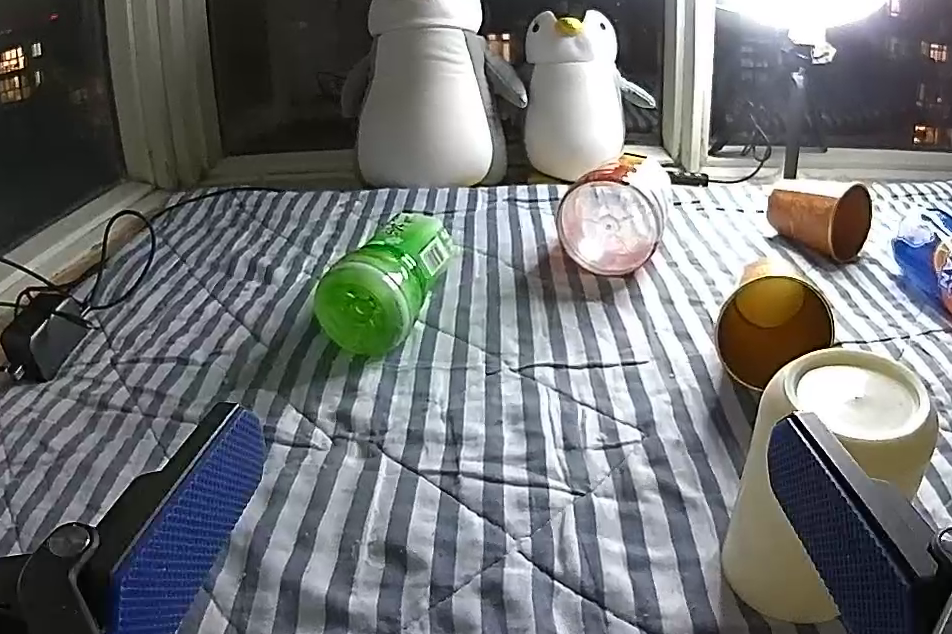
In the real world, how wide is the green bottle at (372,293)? About 5.9 centimetres.
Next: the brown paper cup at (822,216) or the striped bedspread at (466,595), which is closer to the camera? It's the striped bedspread.
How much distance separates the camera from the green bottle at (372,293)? About 37.9 centimetres.
